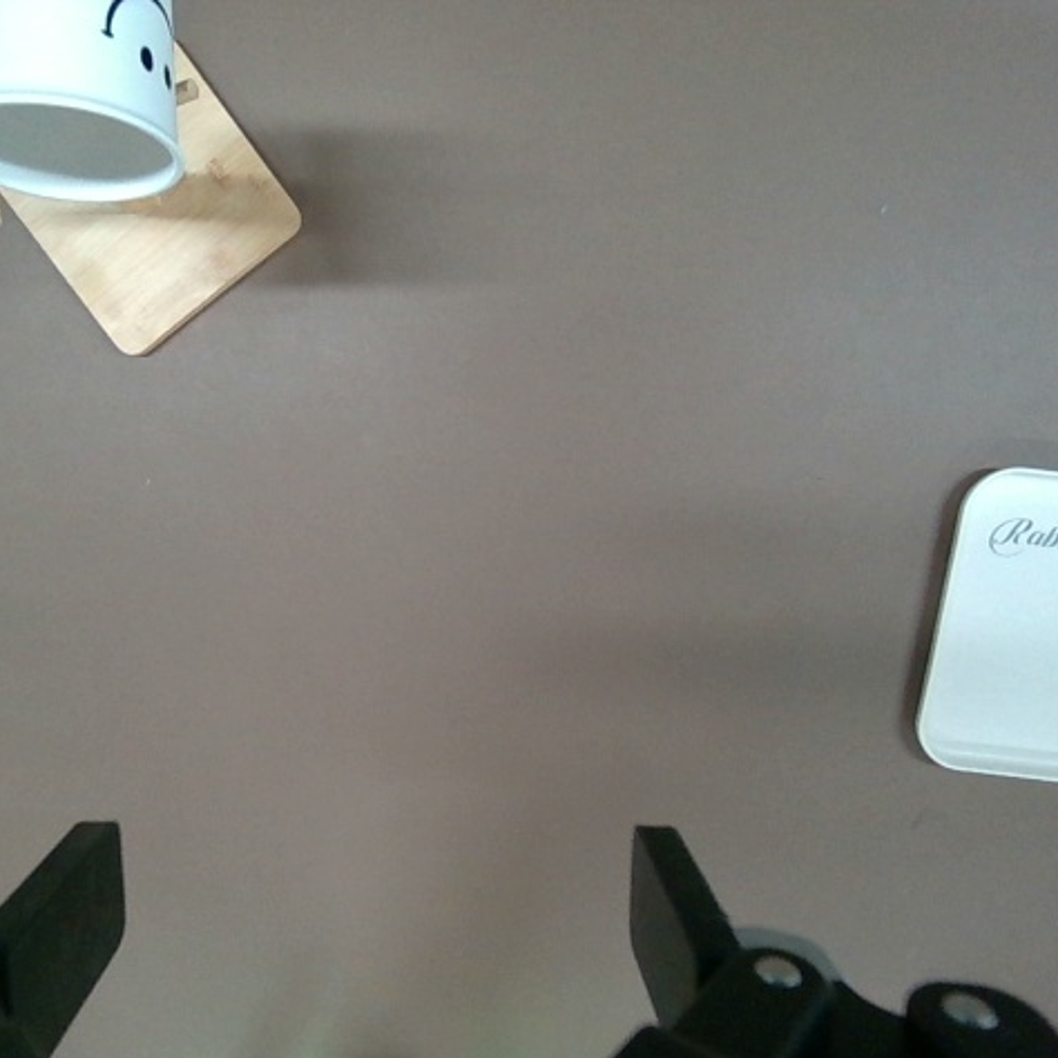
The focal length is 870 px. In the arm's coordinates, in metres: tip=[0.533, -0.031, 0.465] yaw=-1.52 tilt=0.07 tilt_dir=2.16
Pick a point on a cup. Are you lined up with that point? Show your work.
Cup: at (59, 88)
Where the gripper would land: (456, 550)
Error right in the picture ≈ -0.121 m
Error up in the picture ≈ 0.202 m
Picture right, in the arm's axes = (cos(yaw), sin(yaw)) = (cos(-1.52), sin(-1.52)) = (0.051, -0.999)
Picture up, in the arm's axes = (-sin(yaw), cos(yaw)) = (0.999, 0.051)
Move = error right × picture right + error up × picture up = -0.121 × (0.051, -0.999) + 0.202 × (0.999, 0.051) = (0.196, 0.131) m
Target = tip + move = (0.533, -0.031) + (0.196, 0.131) = (0.729, 0.100) m
Distance to move = √(0.196² + 0.131²) = 0.236 m
Lined up (within 0.02 m)? 0.236 ≥ 0.02, so no
